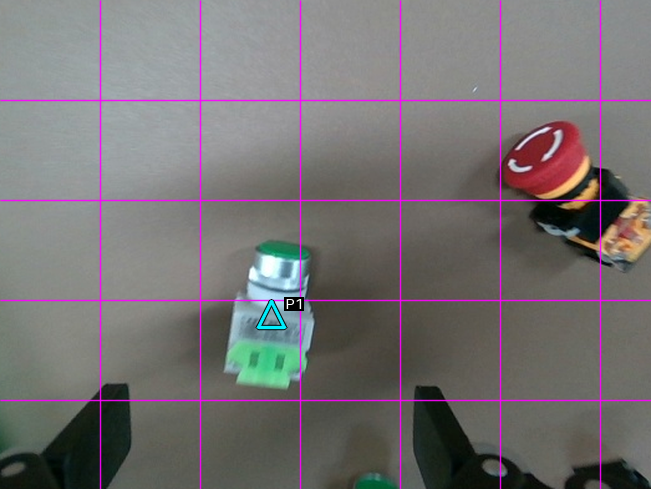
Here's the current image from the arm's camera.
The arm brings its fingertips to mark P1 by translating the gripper 0 cm to the left, 1 cm up and 6 cm forward.
